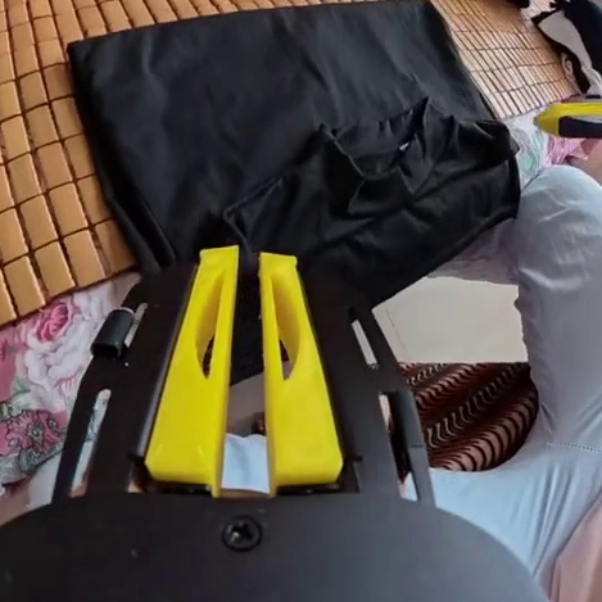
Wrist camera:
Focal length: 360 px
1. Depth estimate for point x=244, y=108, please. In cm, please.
About 29.6 cm from the camera.
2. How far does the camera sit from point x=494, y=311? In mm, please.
1203 mm from the camera.
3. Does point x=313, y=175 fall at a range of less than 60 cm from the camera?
Yes
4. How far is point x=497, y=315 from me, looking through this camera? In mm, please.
The depth is 1206 mm.
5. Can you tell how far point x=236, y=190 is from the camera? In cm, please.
Somewhere near 28.7 cm.
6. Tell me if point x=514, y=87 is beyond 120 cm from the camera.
No
